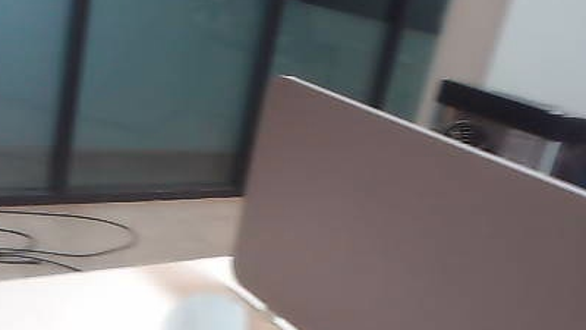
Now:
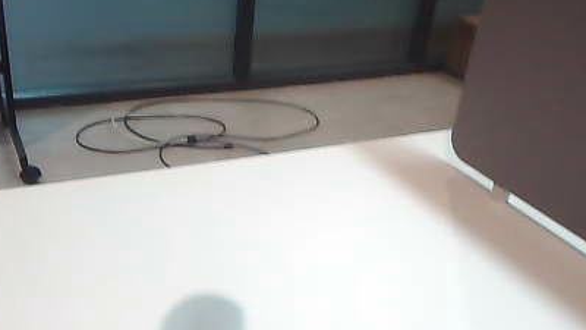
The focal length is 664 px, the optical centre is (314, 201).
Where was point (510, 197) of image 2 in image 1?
[276, 319]
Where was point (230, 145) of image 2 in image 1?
[36, 261]
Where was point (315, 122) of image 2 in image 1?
[131, 240]
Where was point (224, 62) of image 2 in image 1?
[41, 175]
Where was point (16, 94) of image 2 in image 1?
out of view
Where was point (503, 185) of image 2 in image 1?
[271, 308]
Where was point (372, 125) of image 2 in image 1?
[191, 244]
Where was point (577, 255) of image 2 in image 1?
out of view
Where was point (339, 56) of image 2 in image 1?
[162, 176]
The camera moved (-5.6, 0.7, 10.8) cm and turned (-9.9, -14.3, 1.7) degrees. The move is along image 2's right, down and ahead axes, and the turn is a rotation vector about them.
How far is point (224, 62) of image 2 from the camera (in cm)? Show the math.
Same point in image 1: (41, 175)
Lens distortion: small
Corrected for the turn = (41, 175) rotated by (9.9, 14.3, -1.7) degrees = (215, 69)
Disparity in x = 215 - 224 = -9 px, too small to triangulate
Depth ~ 296.5 cm
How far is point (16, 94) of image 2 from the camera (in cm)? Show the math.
Same point in image 1: out of view, so can't triangulate
Depth ~ 255.4 cm
